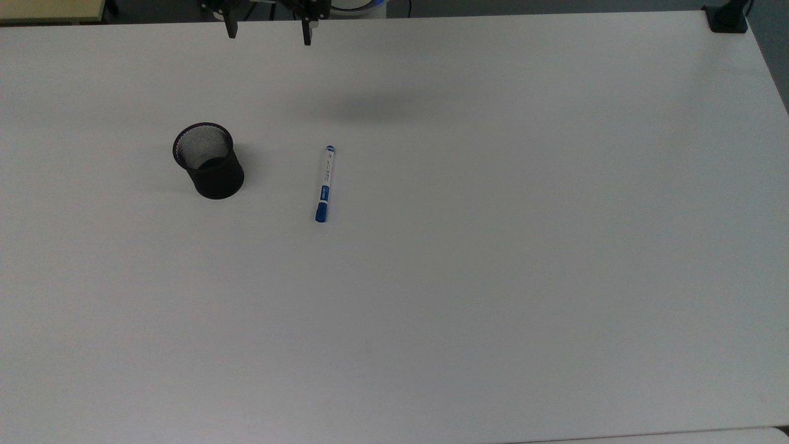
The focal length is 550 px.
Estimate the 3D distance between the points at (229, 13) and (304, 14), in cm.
9.4
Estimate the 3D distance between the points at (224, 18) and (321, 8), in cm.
12.0
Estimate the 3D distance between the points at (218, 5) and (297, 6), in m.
0.093
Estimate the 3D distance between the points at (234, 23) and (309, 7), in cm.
10.4
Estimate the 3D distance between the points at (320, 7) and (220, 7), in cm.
11.6
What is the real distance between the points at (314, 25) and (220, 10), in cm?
10.8
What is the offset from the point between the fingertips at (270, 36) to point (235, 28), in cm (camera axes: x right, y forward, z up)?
-4.2, -0.5, 0.8
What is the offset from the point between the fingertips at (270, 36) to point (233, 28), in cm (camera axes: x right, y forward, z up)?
-4.3, -0.8, 0.6
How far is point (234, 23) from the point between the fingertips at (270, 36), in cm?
4.5
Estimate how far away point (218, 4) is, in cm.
62.8
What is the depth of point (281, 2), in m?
0.613
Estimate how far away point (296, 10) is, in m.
0.628
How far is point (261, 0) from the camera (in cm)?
62.1
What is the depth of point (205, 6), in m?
0.633
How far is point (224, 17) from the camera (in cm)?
64.7
